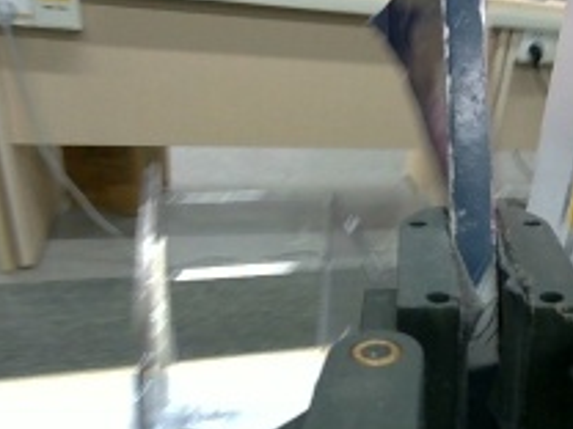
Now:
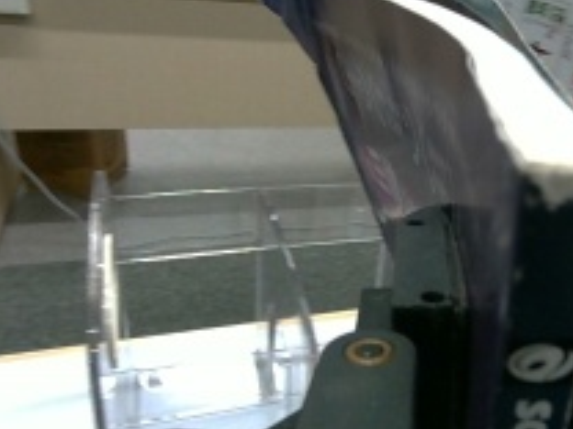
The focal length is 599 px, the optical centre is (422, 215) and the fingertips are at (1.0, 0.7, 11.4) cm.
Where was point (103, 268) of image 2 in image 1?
[157, 278]
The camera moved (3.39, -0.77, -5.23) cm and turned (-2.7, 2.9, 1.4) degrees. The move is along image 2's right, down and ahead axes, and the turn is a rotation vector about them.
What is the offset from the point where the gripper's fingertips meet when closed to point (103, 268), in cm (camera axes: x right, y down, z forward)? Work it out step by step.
Same point in image 1: (157, 278)
Lens distortion: small, but there's too little parallax to triangulate reliably
Depth ~ 23.6 cm
Right of the camera = (x - centre x) * depth / focal length = (103 - 422) * 23.6 / 599 = -12.6 cm
Down from the camera = (y - centre y) * depth / focal length = (268 - 215) * 23.6 / 599 = 2.1 cm
Offset = (right, down, depth) - fingertips = (-12.6, 2.1, 23.6) - (1.0, 0.7, 11.4) = (-13.6, 1.4, 12.2) cm
Would the fingertips close on that exact spot? no
